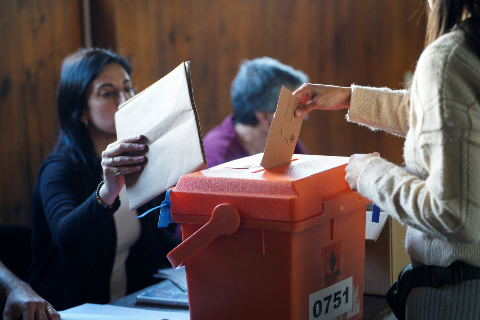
deeper of the blue plastic security seal at (163, 212) and the cardboard box at (383, 253) = cardboard box
the blue plastic security seal at (163, 212)–the cardboard box at (383, 253) distance (feet) = 1.7
